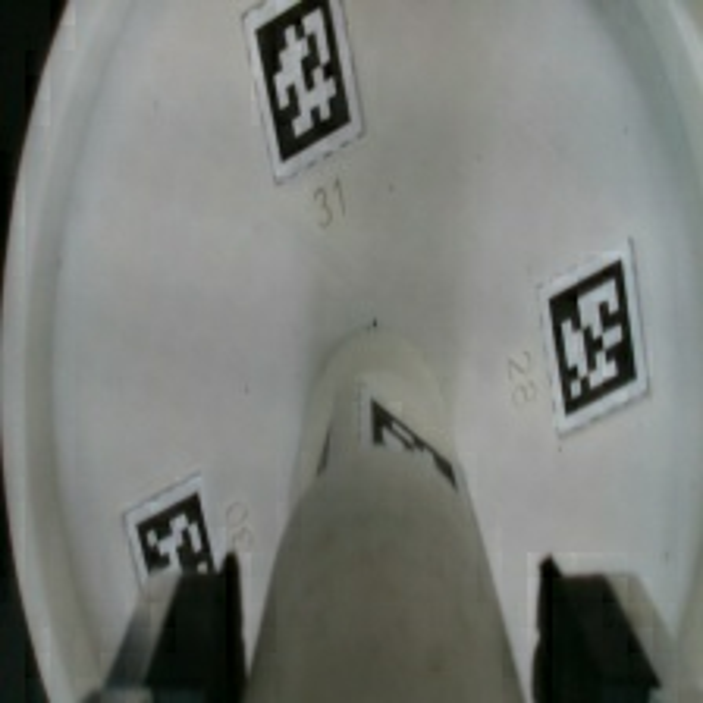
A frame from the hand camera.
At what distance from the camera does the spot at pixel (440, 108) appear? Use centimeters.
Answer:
Its depth is about 13.0 cm.
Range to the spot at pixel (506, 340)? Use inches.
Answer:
Around 5.4 in.
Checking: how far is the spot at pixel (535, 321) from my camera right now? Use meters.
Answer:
Estimated at 0.137 m.
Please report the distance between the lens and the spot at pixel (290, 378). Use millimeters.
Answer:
The spot at pixel (290, 378) sits about 140 mm away.
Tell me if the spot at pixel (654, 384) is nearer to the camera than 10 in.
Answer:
Yep
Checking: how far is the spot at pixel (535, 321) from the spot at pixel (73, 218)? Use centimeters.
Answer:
Around 12.6 cm, point to point.
